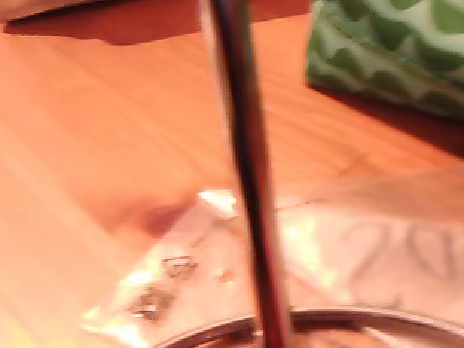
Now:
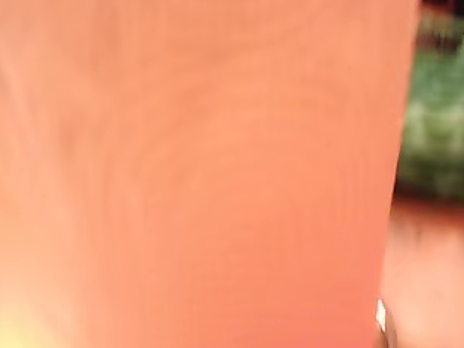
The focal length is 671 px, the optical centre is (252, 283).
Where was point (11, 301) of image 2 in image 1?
out of view
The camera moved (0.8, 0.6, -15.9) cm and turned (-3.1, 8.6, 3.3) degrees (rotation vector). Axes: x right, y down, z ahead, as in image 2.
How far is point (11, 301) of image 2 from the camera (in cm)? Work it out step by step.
Match in image 1: out of view, so can't triangulate
Depth ~ 35.3 cm
